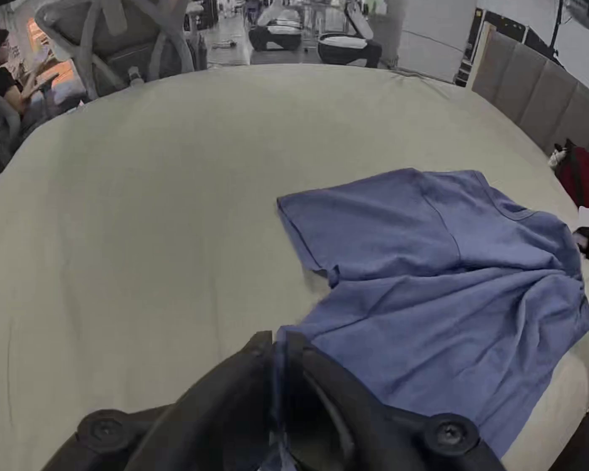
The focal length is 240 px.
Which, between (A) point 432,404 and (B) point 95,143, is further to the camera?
(B) point 95,143

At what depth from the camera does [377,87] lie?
60.3cm

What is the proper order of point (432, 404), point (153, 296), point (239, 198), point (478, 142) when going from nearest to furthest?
1. point (432, 404)
2. point (153, 296)
3. point (239, 198)
4. point (478, 142)

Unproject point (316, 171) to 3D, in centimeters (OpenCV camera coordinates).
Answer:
(3.2, -9.2, 33.9)

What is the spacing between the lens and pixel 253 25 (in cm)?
242.6

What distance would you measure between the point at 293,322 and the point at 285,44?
3.525 meters

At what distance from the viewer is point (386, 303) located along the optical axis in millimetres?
192

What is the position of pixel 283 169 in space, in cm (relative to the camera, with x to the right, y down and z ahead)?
(-1.5, -9.6, 33.9)

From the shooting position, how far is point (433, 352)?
0.174m

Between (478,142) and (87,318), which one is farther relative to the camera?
(478,142)

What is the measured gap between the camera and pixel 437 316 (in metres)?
0.191

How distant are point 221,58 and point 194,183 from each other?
125.06 inches

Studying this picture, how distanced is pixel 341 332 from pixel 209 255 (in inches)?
6.19

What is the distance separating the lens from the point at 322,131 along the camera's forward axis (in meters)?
0.411

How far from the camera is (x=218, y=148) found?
36.6cm

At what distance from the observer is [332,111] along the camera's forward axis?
46.8 cm

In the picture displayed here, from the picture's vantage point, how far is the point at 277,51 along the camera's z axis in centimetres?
262.5

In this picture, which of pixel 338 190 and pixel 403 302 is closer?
pixel 403 302

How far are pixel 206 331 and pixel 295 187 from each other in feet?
0.694

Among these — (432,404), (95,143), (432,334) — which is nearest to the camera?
(432,404)

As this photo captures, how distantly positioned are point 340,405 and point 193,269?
0.702 feet

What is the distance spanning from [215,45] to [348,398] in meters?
4.457

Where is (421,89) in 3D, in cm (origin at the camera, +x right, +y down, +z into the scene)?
(45.4, -50.7, 66.3)
